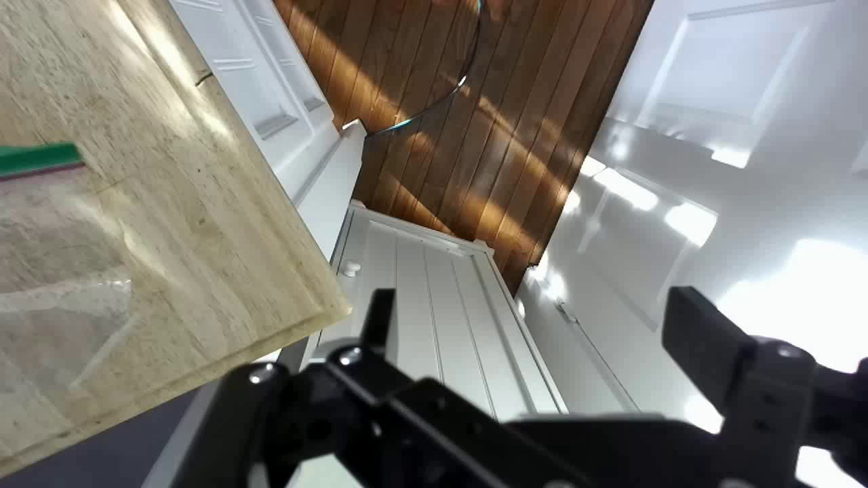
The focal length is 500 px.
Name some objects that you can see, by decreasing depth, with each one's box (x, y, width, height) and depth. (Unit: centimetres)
1. white wooden cabinet: [292, 203, 274, 285], 89.9 cm
2. white panel door: [519, 0, 349, 430], 82.4 cm

